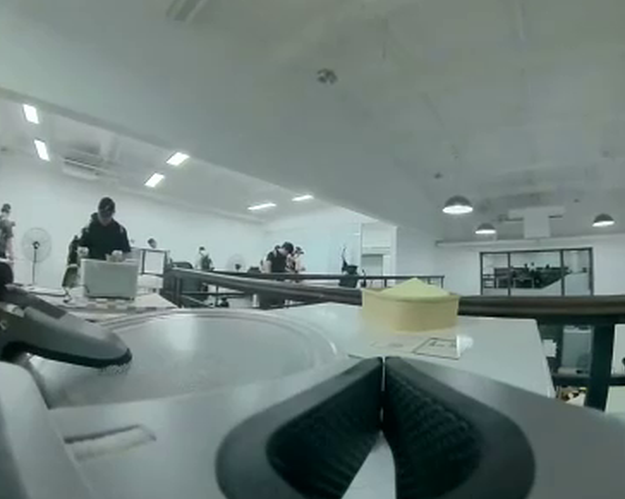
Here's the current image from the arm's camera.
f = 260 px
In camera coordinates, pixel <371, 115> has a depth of 11.2 ft.
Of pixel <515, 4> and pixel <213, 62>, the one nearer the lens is pixel <515, 4>.
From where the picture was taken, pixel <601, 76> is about 4.5 ft away.
